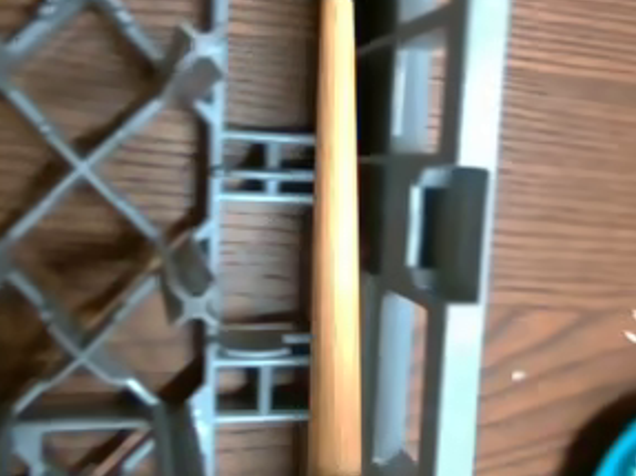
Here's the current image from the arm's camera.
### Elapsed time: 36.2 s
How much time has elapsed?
The elapsed time is 36.2 s.

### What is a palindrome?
A palindrome is a word or phrase that reads the same forwards and backwards.

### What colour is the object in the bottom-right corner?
Bright blue

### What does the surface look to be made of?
Wood

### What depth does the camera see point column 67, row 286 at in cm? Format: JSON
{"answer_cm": 23.2}

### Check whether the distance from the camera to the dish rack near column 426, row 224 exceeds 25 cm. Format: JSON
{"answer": false}

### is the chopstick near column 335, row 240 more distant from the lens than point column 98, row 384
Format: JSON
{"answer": false}

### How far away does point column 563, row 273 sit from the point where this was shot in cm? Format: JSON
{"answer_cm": 28.2}

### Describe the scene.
A grey plastic rack with a criss-cross lattice rests on a brown wood-grain surface. A light wooden stick runs from top to bottom along the rack. A few small white bits lie on the right, and part of a bright blue object shows in the bottom-right corner.

